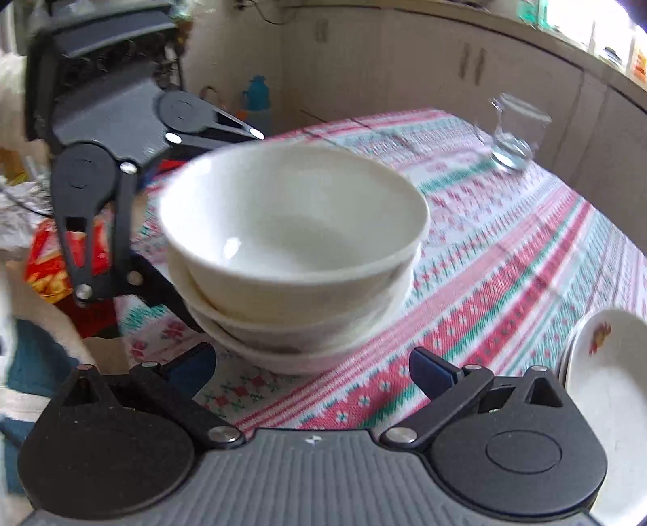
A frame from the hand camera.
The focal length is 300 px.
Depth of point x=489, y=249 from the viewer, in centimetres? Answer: The camera is 23.2 centimetres from point x=489, y=249.
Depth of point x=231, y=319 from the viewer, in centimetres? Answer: The camera is 10.5 centimetres from point x=231, y=319.
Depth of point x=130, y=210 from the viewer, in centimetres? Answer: The camera is 12.9 centimetres from point x=130, y=210.
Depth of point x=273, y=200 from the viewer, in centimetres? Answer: The camera is 16.0 centimetres from point x=273, y=200.
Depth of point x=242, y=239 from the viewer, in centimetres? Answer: The camera is 15.5 centimetres from point x=242, y=239.
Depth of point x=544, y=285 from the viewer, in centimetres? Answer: The camera is 20.5 centimetres from point x=544, y=285.
